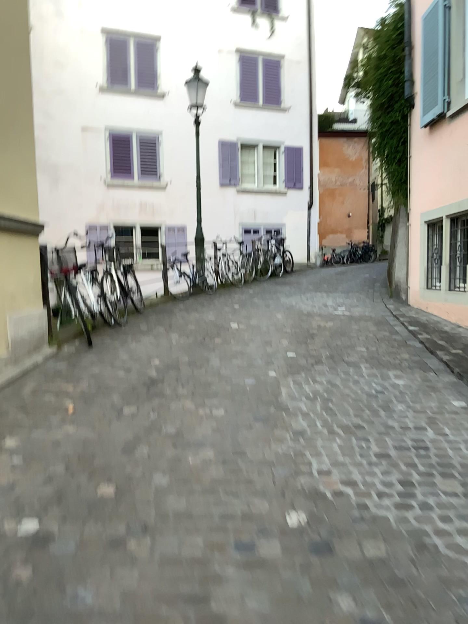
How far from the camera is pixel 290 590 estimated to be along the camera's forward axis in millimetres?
1850

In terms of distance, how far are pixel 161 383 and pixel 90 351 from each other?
1.12m

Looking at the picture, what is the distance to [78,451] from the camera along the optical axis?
2.86 metres

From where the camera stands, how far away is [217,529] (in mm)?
2197

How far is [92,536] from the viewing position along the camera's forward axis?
2.12m

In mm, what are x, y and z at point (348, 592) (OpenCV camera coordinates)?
(408, 1015, 1836)

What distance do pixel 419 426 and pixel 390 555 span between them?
1346 mm

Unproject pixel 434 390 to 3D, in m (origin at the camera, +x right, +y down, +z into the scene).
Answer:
(1.53, 0.65, 3.96)

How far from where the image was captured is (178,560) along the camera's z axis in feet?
6.52

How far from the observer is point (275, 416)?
133 inches

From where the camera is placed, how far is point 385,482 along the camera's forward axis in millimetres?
2576

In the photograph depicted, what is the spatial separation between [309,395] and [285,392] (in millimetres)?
179

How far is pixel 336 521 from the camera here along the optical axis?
226 cm

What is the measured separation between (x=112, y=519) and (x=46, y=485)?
470mm

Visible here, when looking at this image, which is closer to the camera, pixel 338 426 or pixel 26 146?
pixel 338 426

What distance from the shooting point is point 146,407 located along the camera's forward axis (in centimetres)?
350

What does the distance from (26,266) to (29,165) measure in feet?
2.88

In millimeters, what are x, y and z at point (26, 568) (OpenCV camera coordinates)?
(-769, 980, 1937)

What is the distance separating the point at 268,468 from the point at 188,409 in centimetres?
92
